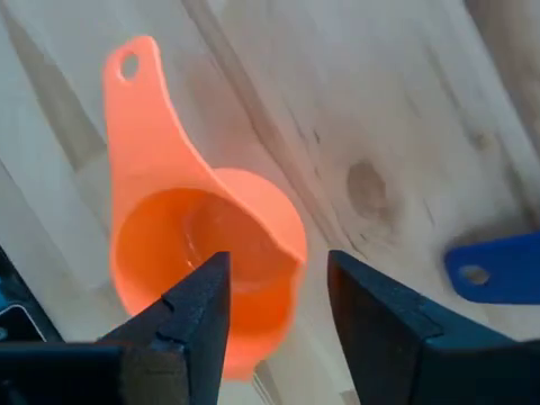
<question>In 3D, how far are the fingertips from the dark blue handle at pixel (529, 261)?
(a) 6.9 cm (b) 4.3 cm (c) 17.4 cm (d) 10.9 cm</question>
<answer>d</answer>
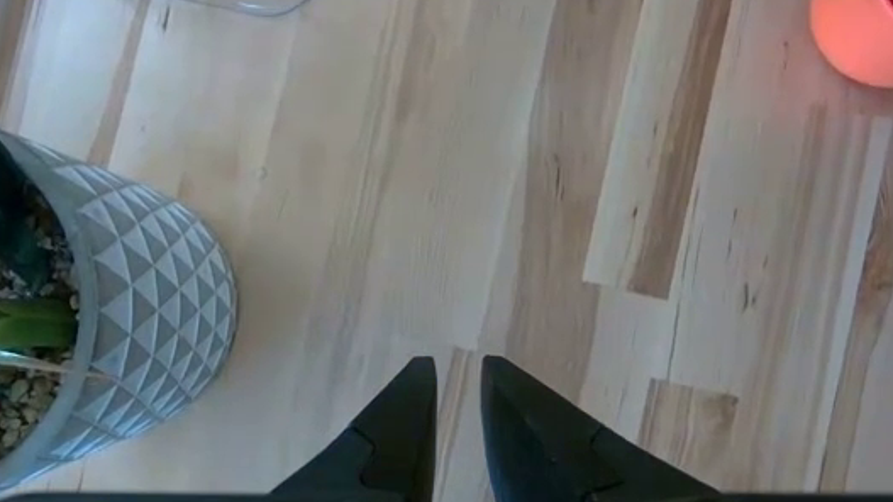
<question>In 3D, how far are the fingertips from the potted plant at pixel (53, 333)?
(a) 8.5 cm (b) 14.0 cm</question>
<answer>b</answer>
